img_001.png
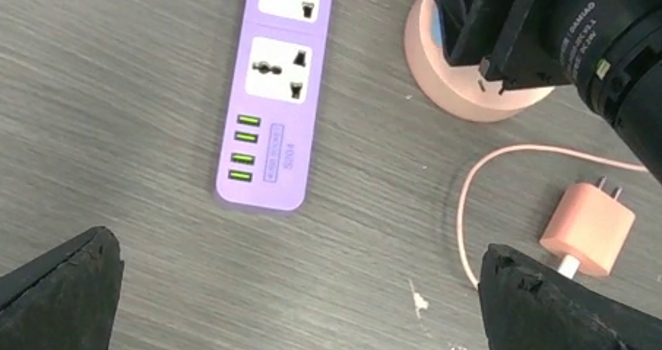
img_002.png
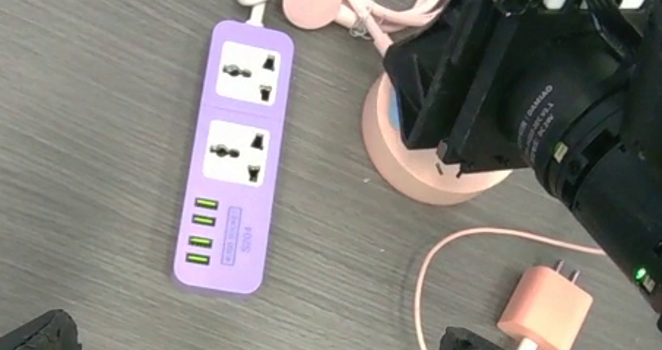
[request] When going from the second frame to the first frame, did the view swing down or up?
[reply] down
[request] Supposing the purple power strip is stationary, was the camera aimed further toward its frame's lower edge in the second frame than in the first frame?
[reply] no
